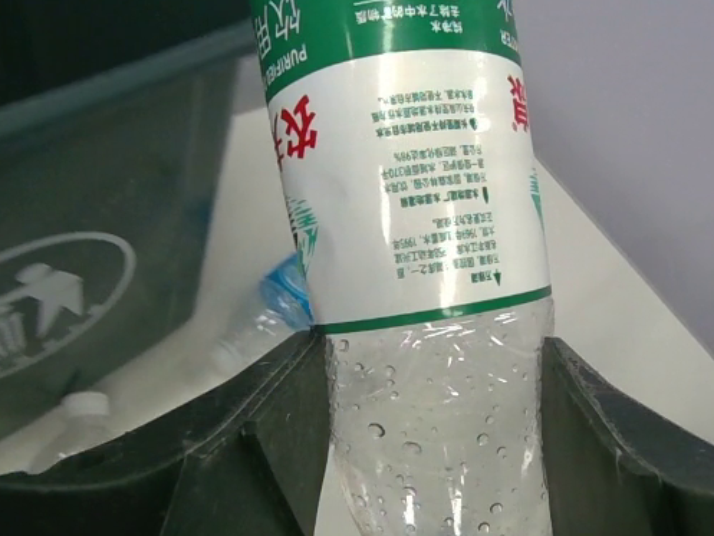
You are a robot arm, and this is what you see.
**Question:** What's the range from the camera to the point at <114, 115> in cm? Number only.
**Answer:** 27.5

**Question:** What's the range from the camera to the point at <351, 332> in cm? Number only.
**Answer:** 12.8

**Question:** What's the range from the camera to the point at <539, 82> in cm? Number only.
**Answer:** 80.9

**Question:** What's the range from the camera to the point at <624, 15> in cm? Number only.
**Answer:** 67.7

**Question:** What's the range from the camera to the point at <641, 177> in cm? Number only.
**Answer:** 73.6

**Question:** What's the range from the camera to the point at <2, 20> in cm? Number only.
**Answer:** 50.8

